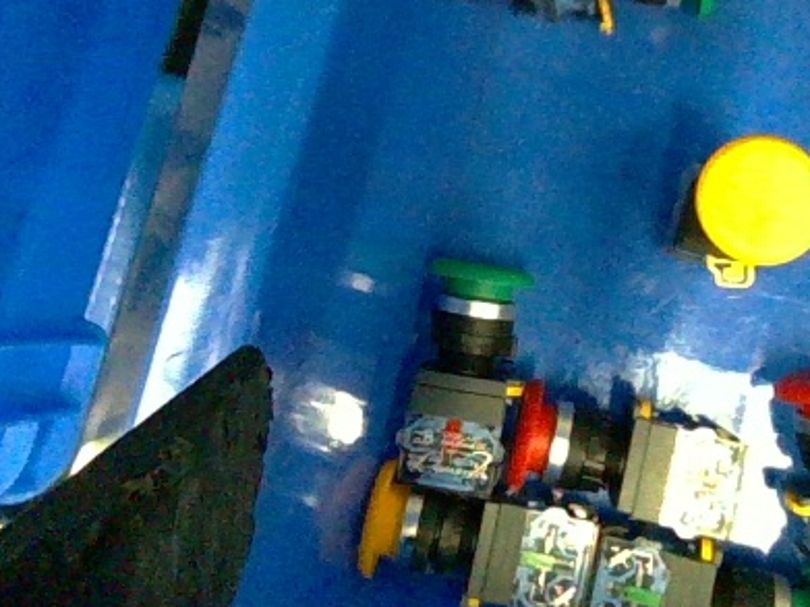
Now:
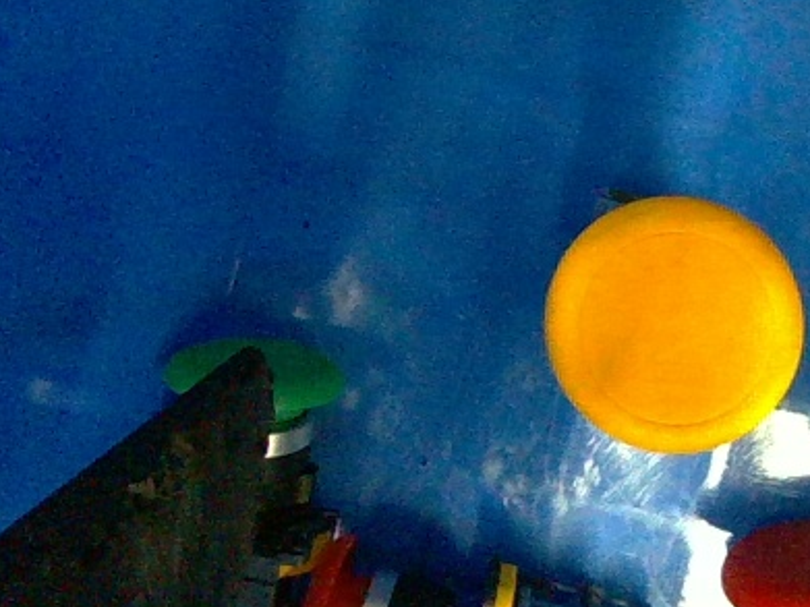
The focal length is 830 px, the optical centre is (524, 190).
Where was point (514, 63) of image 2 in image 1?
[629, 90]
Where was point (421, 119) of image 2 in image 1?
[572, 123]
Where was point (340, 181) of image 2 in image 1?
[521, 162]
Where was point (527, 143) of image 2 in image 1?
[639, 139]
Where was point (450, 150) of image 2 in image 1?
[591, 142]
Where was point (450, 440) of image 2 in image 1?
[595, 325]
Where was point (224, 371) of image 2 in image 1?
on the gripper
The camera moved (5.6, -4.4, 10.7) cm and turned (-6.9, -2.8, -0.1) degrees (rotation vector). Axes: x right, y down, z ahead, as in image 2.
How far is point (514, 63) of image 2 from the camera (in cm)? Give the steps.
Match in image 1: (629, 90)
Lens distortion: small
Without the rotation = (629, 90) rotated by (6.9, 2.8, 0.1) degrees = (674, -14)
Disparity in x = 674 - 514 = 160 px
Pixels from centre = 674 - 524 = 150 px
Depth = (focal length * move right - pixels from centre * move ahead) / disparity = (830 * 5.6 - 150 * 10.7) / 160 = (4648 - 1605) / 160 = 3043 / 160 = 19.0 cm
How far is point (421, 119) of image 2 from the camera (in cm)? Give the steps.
Match in image 1: (572, 123)
Lens distortion: small
Without the rotation = (572, 123) rotated by (6.9, 2.8, 0.1) degrees = (614, 21)
Disparity in x = 614 - 421 = 193 px
Pixels from centre = 614 - 524 = 90 px
Depth = (focal length * move right - pixels from centre * move ahead) / disparity = (830 * 5.6 - 90 * 10.7) / 193 = (4648 - 963) / 193 = 3685 / 193 = 19.1 cm
